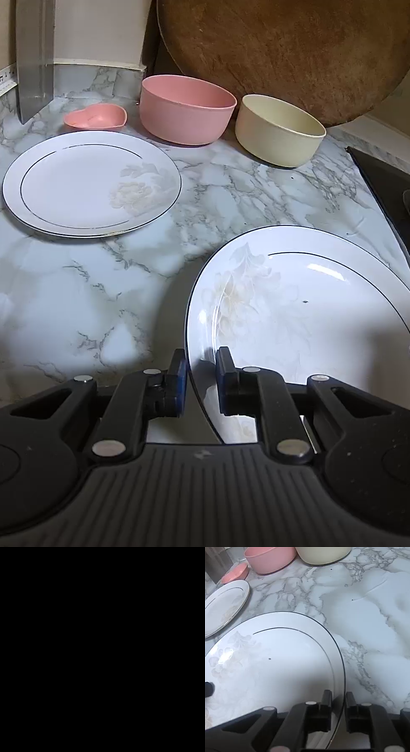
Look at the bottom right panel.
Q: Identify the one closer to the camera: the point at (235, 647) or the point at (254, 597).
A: point at (235, 647)
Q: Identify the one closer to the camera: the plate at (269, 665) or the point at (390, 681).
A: point at (390, 681)
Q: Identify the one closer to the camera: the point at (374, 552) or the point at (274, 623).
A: point at (274, 623)
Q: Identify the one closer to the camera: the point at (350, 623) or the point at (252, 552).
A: point at (350, 623)
